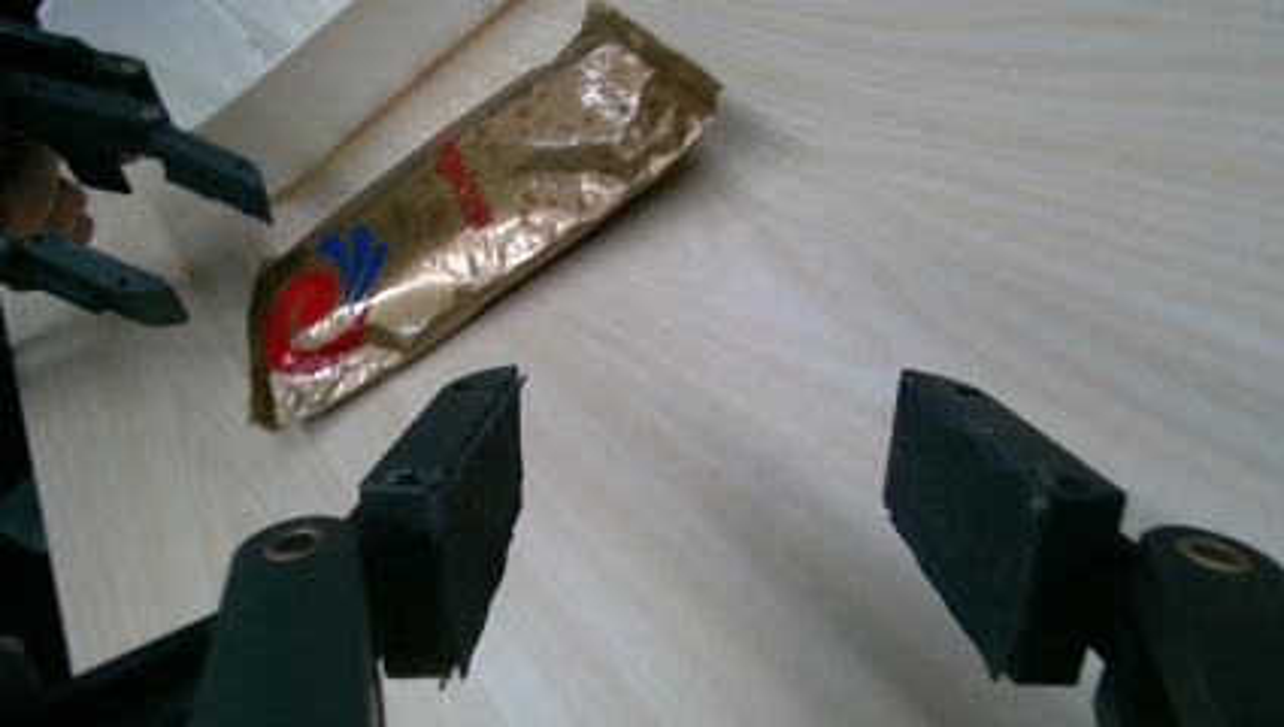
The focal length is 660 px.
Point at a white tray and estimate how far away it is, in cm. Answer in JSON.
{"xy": [349, 77], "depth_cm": 31.6}
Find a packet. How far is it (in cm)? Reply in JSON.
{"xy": [486, 195], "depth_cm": 22.8}
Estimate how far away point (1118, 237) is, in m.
0.17
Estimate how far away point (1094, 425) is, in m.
0.15
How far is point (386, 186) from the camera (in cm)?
25.4
